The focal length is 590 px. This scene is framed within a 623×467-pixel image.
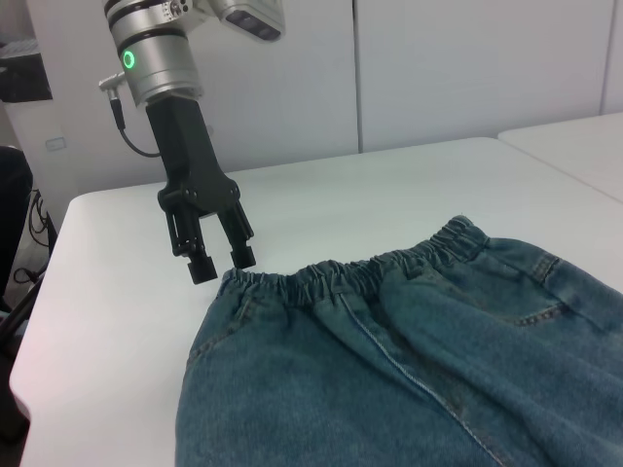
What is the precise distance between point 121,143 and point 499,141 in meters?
0.522

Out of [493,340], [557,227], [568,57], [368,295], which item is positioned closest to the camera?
[493,340]

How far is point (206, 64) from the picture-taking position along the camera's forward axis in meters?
0.756

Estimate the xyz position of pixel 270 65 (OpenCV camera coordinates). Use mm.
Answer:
(-62, -221, 773)

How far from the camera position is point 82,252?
0.612 m

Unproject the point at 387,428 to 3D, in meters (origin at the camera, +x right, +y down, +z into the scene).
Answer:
(0.041, 0.114, 0.348)

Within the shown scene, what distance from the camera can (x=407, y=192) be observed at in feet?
2.284

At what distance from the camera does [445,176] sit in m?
0.730

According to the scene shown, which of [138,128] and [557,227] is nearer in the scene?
[557,227]

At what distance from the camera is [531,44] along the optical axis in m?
0.838

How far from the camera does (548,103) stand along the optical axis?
0.882 metres

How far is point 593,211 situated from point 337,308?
323mm

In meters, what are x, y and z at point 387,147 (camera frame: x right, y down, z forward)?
(0.102, -0.128, 0.859)

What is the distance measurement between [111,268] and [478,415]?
378 mm

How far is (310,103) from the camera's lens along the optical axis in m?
0.808

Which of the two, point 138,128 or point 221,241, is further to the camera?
point 138,128

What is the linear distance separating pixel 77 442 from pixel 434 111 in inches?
25.75

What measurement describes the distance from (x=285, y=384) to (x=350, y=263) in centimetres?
17.3

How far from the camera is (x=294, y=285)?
47.0 centimetres

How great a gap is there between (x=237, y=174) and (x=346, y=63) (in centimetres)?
20.9

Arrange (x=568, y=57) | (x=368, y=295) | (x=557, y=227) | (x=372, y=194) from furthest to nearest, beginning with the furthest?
(x=568, y=57)
(x=372, y=194)
(x=557, y=227)
(x=368, y=295)

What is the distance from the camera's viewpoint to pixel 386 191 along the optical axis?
70.4 centimetres

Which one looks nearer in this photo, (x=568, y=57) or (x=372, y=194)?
(x=372, y=194)
